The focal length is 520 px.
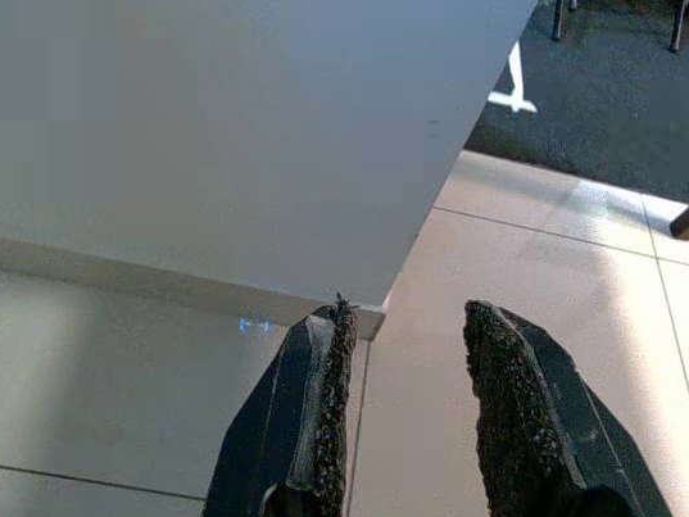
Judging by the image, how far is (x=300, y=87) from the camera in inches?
17.96

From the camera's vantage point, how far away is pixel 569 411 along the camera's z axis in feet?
0.24

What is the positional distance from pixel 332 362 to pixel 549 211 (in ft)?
3.90

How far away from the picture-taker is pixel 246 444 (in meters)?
0.07

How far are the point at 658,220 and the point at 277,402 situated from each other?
1.37 metres

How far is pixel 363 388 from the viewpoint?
33.57 inches

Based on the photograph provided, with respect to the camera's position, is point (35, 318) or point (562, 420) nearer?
point (562, 420)

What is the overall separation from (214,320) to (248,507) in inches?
32.92

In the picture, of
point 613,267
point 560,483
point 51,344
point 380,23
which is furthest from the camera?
point 613,267

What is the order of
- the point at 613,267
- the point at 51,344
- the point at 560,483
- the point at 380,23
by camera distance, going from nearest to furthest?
the point at 560,483 → the point at 380,23 → the point at 51,344 → the point at 613,267

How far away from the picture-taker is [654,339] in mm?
1011

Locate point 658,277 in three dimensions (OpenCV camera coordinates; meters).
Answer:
(0.683, 0.042, 1.101)

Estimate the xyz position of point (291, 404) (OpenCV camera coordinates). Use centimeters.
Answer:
(-0.8, 2.1, 7.6)

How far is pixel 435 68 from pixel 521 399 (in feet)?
1.30

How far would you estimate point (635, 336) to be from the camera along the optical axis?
101.5 centimetres

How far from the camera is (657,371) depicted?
98.1cm

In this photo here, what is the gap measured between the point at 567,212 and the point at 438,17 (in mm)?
902

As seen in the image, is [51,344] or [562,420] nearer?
[562,420]

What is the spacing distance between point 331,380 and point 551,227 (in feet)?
3.80

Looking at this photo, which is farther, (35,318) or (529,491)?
(35,318)

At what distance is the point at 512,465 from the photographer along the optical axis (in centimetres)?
7.6

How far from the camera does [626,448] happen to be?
6.9 centimetres

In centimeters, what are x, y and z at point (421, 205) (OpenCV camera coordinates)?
(8.4, -5.7, 56.6)
